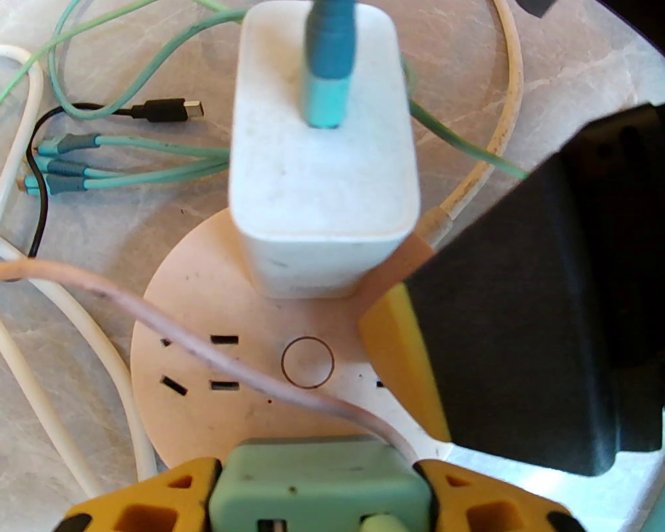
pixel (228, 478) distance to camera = 71 mm
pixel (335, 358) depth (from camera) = 117 mm
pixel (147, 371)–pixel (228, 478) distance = 52 mm
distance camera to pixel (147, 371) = 111 mm
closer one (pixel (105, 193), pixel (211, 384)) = pixel (211, 384)
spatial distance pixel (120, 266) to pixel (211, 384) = 64 mm
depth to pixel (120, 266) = 148 mm
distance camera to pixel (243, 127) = 66 mm
